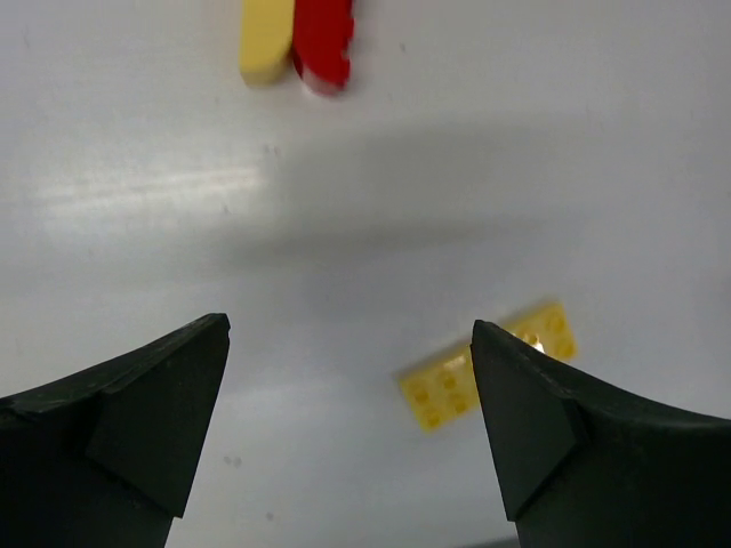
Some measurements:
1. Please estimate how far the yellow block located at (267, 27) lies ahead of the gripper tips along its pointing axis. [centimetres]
9.9 centimetres.
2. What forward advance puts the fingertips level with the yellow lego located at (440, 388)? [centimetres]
2.3 centimetres.
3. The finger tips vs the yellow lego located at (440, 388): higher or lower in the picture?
Higher.
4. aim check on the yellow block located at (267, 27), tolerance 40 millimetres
No.
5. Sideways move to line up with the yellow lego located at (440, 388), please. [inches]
Right by 1.8 inches.
